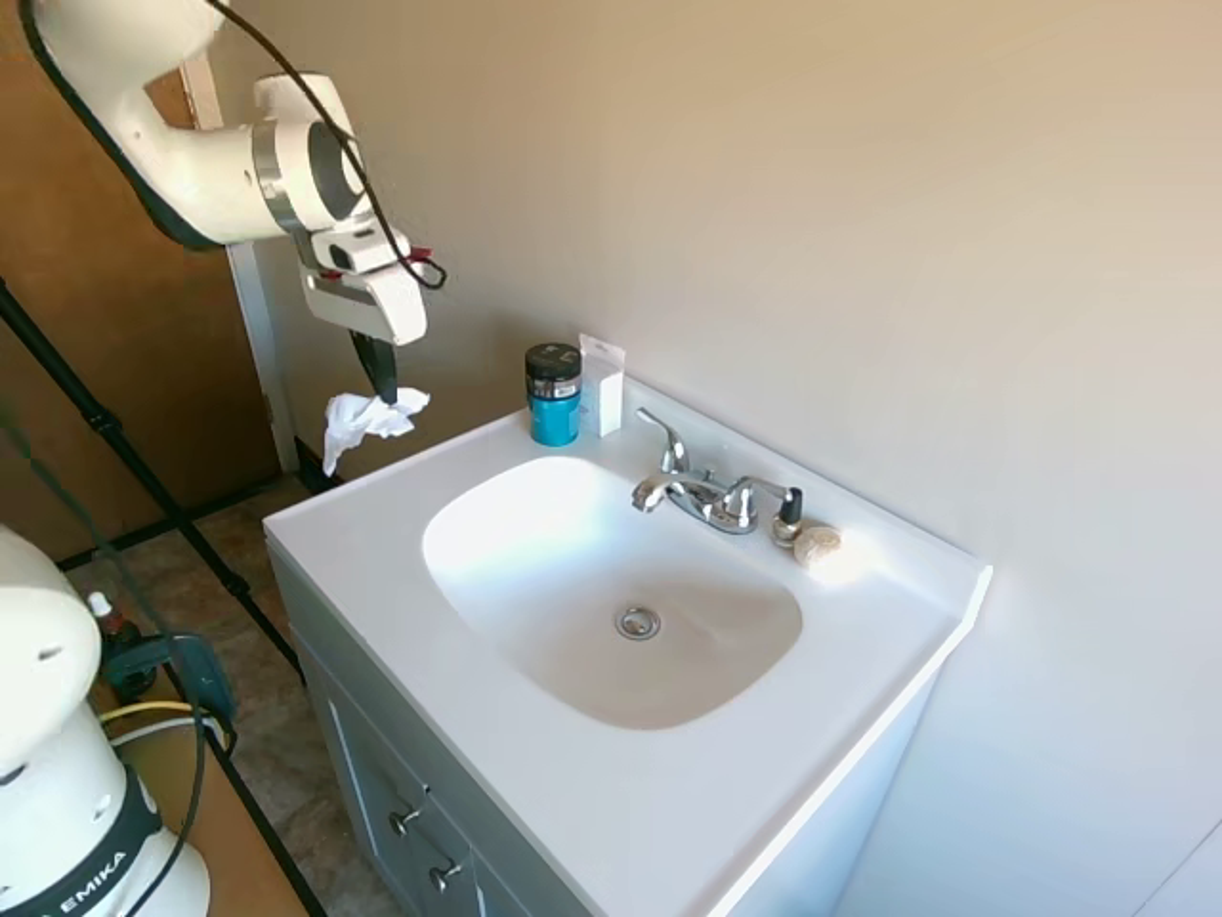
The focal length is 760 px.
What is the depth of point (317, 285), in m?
0.849
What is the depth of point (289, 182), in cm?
63.6
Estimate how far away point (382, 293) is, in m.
0.743
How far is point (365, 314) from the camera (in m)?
0.790
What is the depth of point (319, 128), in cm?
64.9
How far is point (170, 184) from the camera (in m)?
0.621
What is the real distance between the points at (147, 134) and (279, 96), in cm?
13.6
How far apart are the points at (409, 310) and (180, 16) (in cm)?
33.8
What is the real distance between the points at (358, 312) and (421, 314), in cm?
7.8
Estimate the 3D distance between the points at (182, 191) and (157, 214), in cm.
3.1
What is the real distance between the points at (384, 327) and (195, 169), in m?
0.212
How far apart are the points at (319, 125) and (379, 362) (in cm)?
26.3
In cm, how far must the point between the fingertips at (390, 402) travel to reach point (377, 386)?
2.7
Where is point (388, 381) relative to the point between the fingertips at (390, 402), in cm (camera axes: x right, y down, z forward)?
0.5, -2.2, -2.4
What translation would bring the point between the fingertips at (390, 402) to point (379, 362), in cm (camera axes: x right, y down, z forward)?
0.0, -4.1, -4.6
